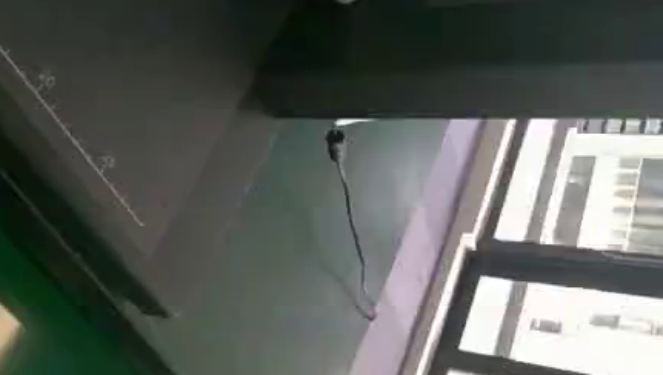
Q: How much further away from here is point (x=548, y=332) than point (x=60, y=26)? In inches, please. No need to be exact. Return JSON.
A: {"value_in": 115}
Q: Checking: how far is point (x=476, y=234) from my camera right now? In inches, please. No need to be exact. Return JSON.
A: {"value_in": 132}
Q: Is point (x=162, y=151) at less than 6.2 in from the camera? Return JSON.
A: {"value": false}
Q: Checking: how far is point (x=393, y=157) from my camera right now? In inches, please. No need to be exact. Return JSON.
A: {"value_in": 28}
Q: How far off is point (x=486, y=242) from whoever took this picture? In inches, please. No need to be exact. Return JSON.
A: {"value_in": 136}
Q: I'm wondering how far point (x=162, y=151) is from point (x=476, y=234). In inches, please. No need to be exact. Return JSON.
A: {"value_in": 122}
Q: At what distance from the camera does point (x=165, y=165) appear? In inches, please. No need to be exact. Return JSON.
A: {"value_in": 14}
